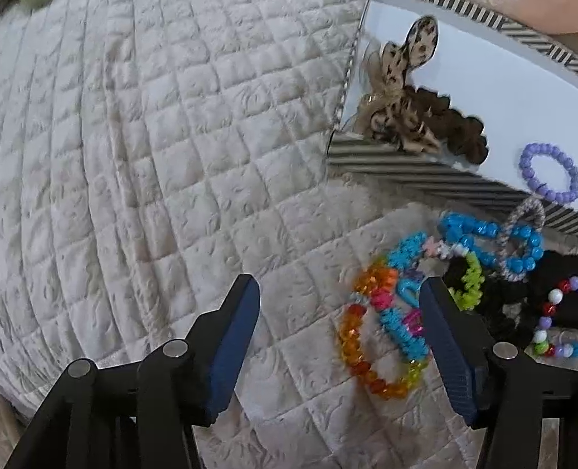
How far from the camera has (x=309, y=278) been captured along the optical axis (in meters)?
0.185

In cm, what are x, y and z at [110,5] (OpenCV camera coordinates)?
(-20.2, -23.3, 27.1)

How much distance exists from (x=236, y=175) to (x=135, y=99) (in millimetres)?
106

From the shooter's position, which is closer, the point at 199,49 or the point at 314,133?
the point at 314,133

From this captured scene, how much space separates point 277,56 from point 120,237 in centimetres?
18.3

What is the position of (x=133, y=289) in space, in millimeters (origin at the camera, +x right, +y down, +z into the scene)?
(-87, 32, 176)

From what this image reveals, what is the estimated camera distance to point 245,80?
0.241 meters

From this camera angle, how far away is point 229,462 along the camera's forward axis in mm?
151

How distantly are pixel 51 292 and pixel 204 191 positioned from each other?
11.8cm

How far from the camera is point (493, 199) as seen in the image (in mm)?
194

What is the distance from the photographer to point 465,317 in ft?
0.285

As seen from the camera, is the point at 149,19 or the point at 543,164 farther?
the point at 149,19

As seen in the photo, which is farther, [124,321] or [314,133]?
[314,133]

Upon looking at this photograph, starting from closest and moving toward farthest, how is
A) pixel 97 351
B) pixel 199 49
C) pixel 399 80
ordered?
pixel 97 351
pixel 399 80
pixel 199 49

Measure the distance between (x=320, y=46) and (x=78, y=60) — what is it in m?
0.222

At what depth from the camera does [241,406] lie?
6.31 inches

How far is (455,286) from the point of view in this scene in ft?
0.589

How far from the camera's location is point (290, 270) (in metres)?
0.186

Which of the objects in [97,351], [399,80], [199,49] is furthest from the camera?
[199,49]

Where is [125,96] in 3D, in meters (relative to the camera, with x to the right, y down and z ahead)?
(-0.128, -0.100, 0.225)

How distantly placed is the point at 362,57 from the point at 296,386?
0.806 feet

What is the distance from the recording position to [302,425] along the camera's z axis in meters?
0.158

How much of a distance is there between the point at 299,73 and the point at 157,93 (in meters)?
0.111
